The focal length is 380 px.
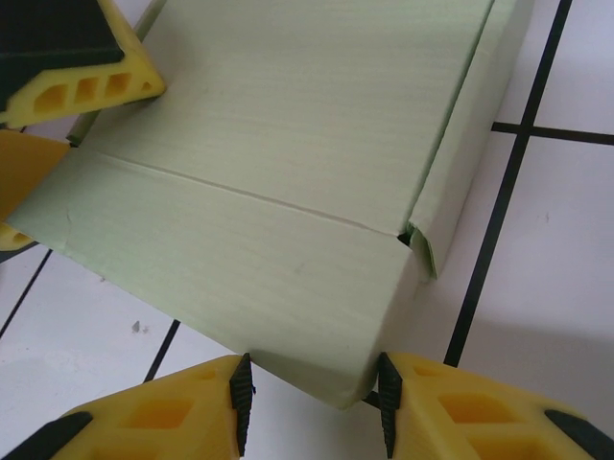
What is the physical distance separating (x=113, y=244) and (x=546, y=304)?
133 mm

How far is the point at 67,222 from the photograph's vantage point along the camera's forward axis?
5.34 inches

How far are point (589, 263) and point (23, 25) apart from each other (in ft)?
0.534

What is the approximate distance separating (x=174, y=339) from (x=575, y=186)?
15.0 cm

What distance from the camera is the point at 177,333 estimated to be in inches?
5.89

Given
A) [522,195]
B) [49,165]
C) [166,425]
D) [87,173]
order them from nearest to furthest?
1. [166,425]
2. [522,195]
3. [87,173]
4. [49,165]

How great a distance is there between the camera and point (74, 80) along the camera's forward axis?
107 mm

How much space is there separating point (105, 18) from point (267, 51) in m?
0.050

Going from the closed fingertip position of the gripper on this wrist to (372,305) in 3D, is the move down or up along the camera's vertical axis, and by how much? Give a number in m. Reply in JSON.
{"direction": "up", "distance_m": 0.018}

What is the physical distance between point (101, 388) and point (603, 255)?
0.183 metres

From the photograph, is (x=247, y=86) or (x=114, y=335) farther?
(x=114, y=335)

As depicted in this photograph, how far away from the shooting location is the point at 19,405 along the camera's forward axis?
0.546 feet

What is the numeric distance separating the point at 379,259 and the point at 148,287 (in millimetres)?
68

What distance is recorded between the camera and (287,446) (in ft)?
0.388

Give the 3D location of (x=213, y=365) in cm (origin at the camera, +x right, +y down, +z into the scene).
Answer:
(-2.0, 2.9, 8.2)

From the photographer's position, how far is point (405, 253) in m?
0.086

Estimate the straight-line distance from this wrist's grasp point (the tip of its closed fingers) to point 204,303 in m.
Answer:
0.035

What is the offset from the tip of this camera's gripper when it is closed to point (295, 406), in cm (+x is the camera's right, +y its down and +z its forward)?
(-0.6, 2.1, 2.9)

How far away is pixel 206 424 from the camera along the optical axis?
6.0cm

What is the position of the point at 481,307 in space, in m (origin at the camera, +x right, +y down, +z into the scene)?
(0.052, 0.022, 0.113)

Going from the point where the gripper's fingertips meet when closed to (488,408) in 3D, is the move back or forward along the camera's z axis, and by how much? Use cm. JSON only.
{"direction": "back", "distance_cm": 2.4}

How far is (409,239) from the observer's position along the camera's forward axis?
89mm

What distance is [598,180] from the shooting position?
0.113m

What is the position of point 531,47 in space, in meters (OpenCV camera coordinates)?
(0.082, -0.069, 0.138)

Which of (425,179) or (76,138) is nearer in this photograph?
(425,179)

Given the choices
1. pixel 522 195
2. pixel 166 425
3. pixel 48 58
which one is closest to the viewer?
pixel 166 425

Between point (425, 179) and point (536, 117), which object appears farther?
point (536, 117)
